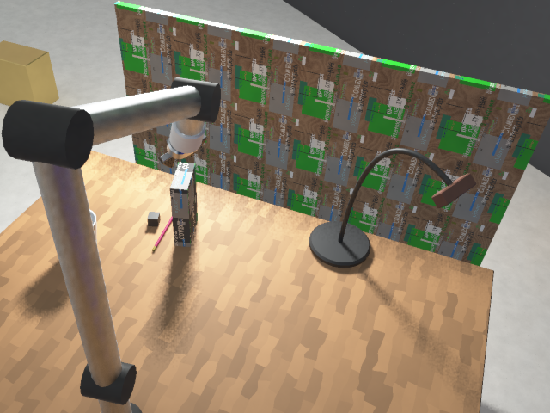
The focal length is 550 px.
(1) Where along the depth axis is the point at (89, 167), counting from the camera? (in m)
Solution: 1.47
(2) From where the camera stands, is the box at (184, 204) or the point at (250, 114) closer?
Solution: box at (184, 204)
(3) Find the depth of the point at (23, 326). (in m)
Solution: 1.08
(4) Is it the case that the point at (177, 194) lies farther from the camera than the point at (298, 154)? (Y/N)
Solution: N
